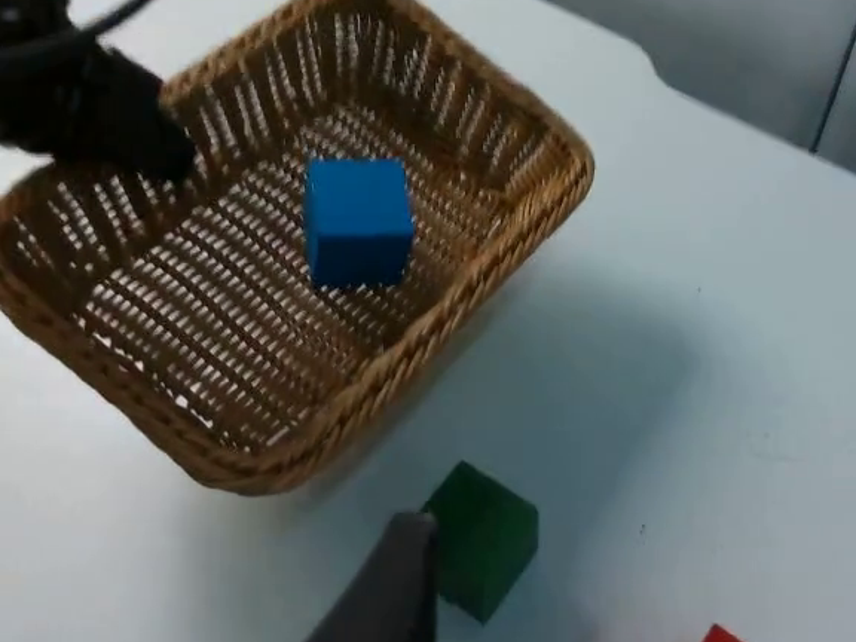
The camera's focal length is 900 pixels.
1. how wide the small blue cube at column 358, row 220 is, in centimetres? Format: JSON
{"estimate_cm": 6.0}
2. How far is the green cube at column 486, row 541 from the small blue cube at column 358, row 220, in centimetres? Format: JSON
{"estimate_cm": 18.1}
3. please estimate depth for the basket
In centimetres, please. Format: JSON
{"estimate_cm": 49.9}
4. How far is the small blue cube at column 358, row 220 from me, looking through this camera, in centimetres? Format: JSON
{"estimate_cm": 48.4}
5. Give me the range from the camera to the green cube at column 486, row 541. In centimetres, please. Format: JSON
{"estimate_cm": 43.9}
